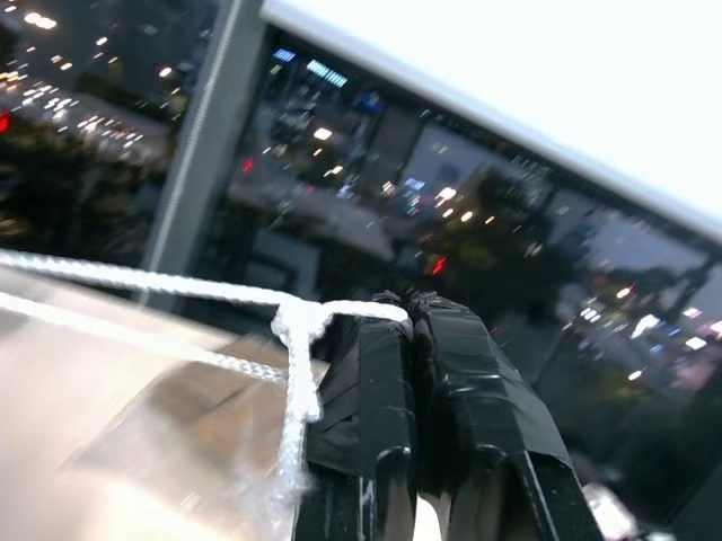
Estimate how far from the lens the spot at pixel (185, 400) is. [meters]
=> 0.404 meters.
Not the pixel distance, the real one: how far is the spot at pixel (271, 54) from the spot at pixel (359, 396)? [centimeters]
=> 84.1 centimeters.
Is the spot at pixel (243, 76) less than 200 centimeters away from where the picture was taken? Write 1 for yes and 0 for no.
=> 1
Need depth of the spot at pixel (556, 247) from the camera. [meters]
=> 0.879 meters.
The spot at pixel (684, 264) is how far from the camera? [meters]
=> 0.898 meters.
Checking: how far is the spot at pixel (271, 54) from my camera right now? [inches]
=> 30.9 inches.
